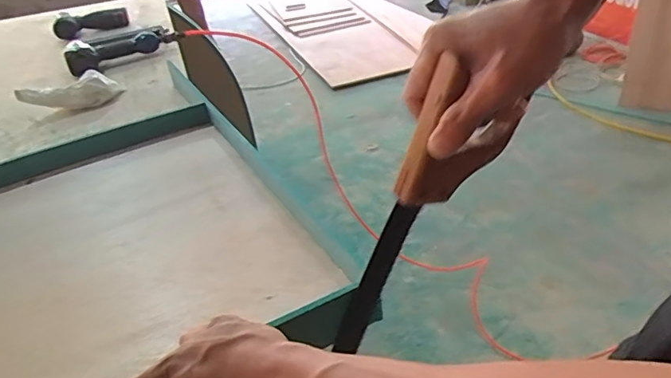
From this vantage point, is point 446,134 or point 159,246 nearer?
point 446,134

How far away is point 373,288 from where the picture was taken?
44.2cm

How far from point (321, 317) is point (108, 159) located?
18.33 inches

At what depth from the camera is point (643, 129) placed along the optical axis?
6.979 ft

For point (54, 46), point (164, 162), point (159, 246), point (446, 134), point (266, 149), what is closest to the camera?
point (446, 134)

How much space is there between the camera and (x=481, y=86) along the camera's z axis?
1.114 feet

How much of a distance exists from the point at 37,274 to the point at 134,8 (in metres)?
1.237

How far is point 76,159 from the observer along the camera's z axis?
74.1cm

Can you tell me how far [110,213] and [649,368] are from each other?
579 mm

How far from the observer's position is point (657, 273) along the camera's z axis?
5.319 ft

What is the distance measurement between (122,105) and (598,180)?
1.699 metres

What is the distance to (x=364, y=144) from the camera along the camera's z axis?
2433mm

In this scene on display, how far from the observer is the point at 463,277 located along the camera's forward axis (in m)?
1.561

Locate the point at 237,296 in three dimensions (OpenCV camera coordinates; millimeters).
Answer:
(-90, 98, 489)

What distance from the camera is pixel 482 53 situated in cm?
34.4

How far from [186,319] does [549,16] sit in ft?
1.240

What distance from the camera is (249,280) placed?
1.661 ft

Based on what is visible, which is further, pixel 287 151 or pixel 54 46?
pixel 287 151

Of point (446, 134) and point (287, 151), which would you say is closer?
point (446, 134)

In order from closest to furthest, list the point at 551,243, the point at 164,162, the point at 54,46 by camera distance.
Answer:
the point at 164,162
the point at 54,46
the point at 551,243

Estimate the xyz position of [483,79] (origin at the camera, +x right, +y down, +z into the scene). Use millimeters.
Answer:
(95, -70, 340)

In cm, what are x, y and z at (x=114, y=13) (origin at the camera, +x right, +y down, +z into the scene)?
(-61.0, -48.2, 146.5)

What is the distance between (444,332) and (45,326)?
44.25 inches
